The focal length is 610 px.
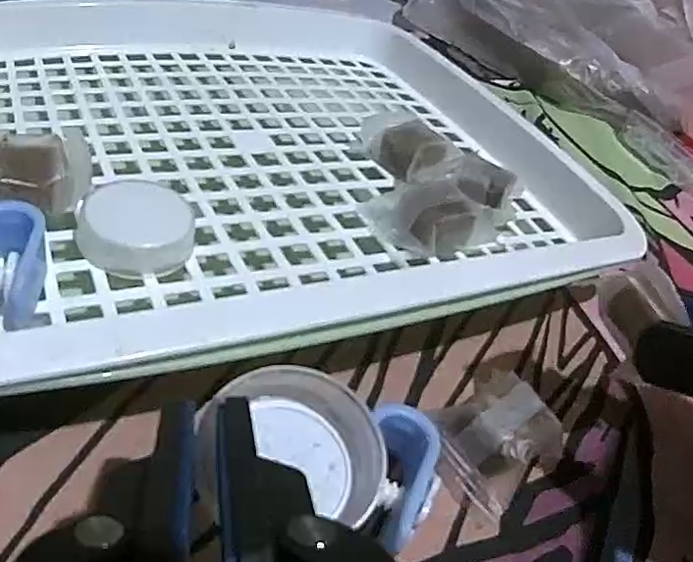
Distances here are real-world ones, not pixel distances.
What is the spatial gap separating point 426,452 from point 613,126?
417 mm

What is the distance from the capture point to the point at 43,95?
250 millimetres

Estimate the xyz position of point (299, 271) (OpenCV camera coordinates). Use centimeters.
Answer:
(-1.6, -0.3, 20.9)

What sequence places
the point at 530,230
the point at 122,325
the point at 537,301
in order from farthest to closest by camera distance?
the point at 530,230, the point at 537,301, the point at 122,325

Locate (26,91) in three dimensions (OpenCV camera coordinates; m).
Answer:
(-0.150, -0.092, 0.249)

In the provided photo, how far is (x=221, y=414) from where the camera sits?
4.56 inches

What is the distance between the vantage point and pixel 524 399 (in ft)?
0.611

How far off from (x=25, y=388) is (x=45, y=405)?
37 mm

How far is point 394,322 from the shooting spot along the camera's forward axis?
175mm

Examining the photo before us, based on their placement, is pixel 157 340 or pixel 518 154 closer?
pixel 157 340

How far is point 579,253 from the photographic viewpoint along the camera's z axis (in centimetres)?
22.9

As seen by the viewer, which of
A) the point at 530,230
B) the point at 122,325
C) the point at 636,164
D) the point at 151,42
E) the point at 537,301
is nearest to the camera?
the point at 122,325

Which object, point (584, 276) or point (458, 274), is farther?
point (584, 276)

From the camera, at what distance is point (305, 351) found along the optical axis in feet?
0.652

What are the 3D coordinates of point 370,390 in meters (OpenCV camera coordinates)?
(0.009, 0.036, 0.196)

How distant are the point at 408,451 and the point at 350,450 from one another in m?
0.042

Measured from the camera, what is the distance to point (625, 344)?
17.3cm

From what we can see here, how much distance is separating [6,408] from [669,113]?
521 mm

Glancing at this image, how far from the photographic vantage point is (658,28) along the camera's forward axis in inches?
17.97

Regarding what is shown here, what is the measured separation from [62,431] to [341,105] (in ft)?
0.778

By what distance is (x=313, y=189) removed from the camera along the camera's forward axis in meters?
0.252

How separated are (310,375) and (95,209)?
9.5cm

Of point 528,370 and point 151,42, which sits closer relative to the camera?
point 528,370
